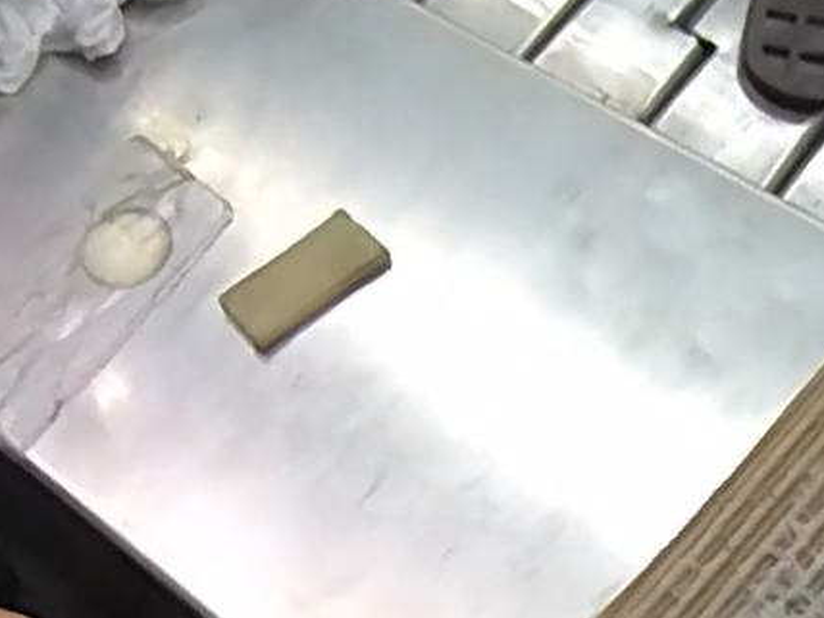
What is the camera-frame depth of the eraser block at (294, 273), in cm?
43.5
